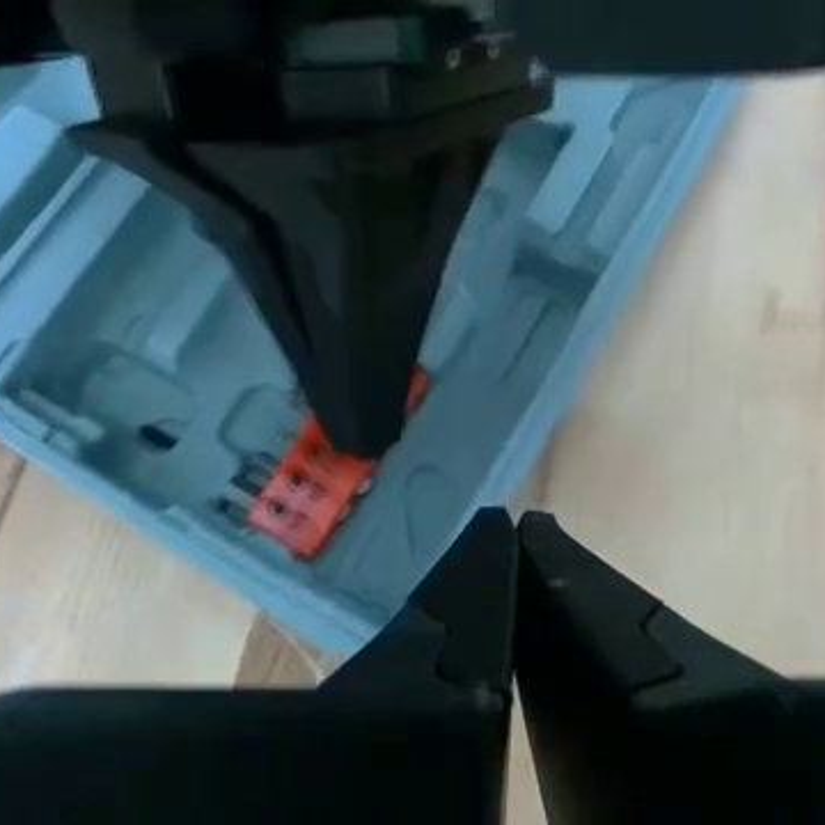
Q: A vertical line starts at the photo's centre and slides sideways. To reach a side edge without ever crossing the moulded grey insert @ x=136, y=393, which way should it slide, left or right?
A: right
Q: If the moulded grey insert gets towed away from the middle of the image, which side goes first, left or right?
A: left
